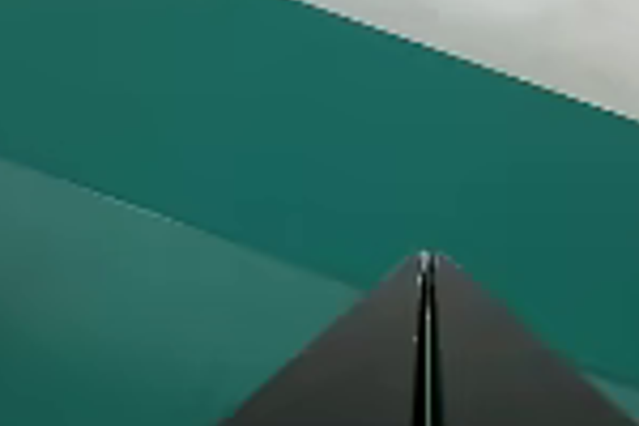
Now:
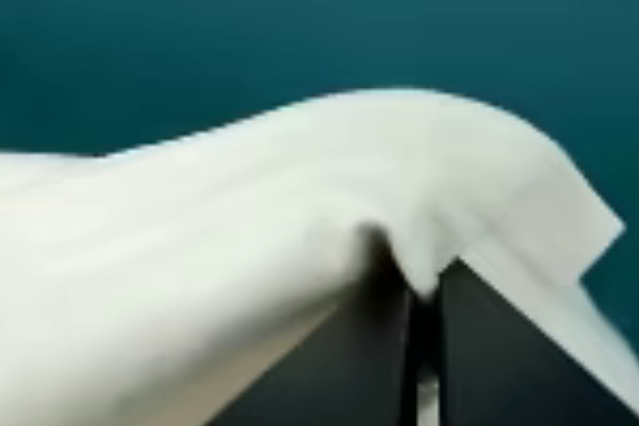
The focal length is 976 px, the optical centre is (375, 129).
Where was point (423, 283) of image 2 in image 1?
moved
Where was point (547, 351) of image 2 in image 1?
on the gripper
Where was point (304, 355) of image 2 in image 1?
on the gripper
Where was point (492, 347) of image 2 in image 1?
on the gripper
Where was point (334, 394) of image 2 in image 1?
on the gripper
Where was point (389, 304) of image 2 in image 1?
on the gripper
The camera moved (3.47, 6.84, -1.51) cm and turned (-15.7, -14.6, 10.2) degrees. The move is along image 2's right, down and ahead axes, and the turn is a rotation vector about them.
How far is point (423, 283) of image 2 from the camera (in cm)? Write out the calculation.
Same point in image 1: it moved, so can't triangulate
Estimated depth ≈ 15.1 cm
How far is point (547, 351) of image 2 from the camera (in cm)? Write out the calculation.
Same point in image 1: it moves with the camera, so can't triangulate
Estimated depth ≈ 12.3 cm
